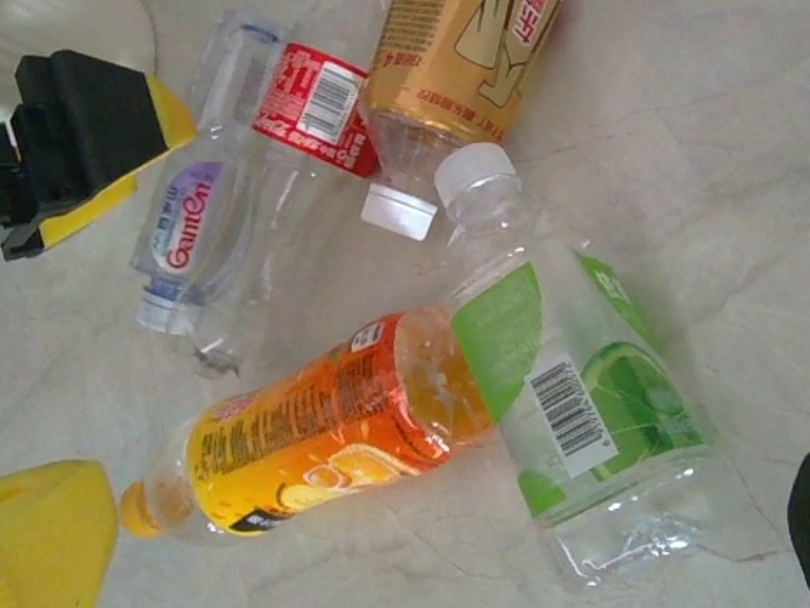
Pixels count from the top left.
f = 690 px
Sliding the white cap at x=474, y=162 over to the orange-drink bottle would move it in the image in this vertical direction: down.
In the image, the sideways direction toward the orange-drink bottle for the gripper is left.
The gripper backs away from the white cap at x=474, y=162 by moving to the left.
